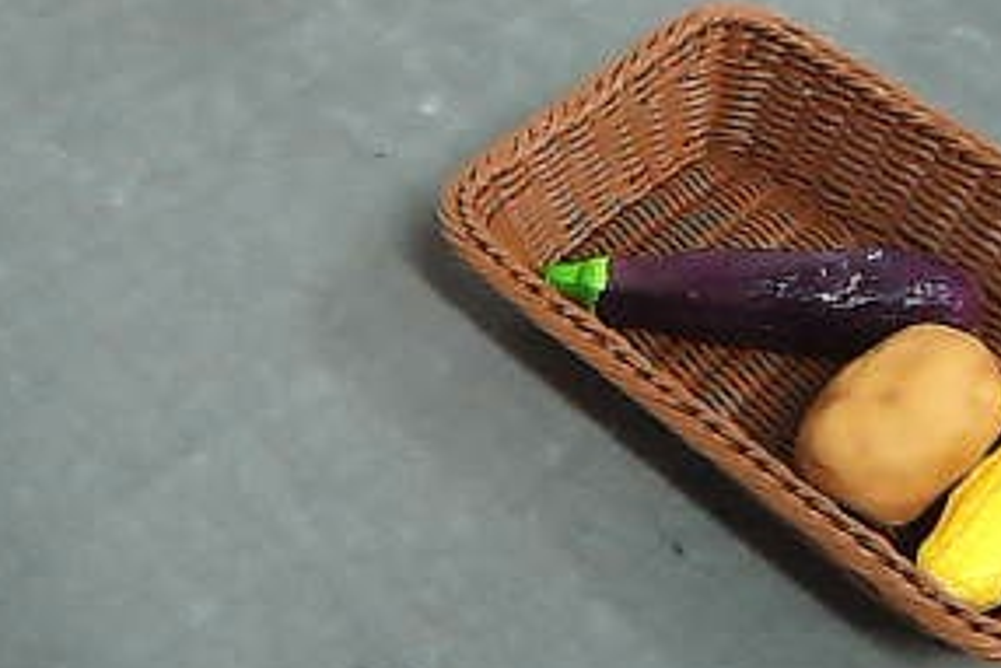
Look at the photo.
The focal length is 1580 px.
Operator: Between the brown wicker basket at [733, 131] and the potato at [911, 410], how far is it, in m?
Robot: roughly 0.21m
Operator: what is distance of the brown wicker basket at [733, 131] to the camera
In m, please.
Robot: 0.73m from the camera.
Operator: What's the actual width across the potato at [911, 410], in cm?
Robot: 8cm
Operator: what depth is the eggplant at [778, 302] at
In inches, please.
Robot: Roughly 25in from the viewpoint.
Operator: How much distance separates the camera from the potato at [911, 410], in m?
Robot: 0.57m, roughly.
